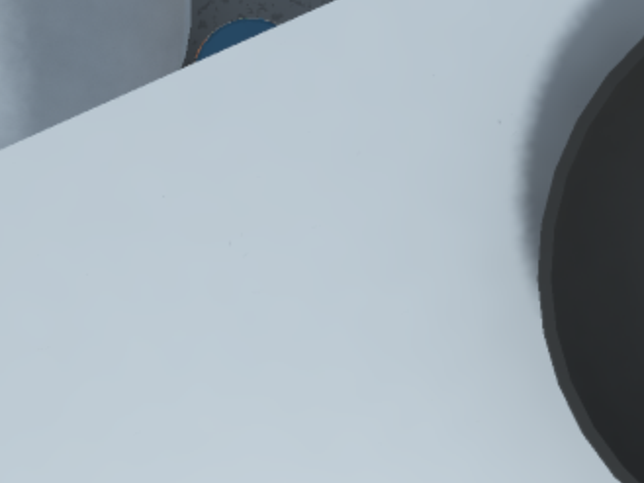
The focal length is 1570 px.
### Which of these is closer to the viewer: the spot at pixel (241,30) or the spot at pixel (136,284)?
The spot at pixel (136,284)

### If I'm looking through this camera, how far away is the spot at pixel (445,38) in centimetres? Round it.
About 38cm

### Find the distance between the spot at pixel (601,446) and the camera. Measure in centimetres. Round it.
About 35cm

